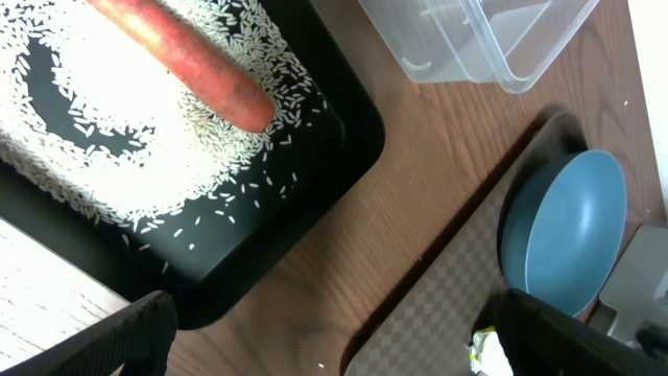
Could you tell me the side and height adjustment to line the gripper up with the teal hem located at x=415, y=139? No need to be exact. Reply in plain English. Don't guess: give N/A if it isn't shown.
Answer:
N/A
